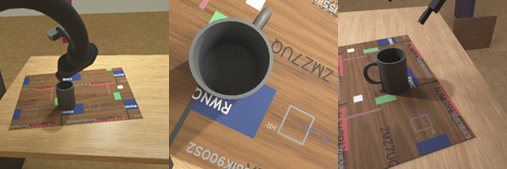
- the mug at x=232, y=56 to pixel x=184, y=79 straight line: 61mm
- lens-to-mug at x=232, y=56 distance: 297mm
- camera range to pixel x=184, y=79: 293mm
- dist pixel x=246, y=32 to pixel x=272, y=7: 98mm
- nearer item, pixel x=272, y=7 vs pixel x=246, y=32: pixel x=246, y=32
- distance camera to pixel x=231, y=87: 294mm
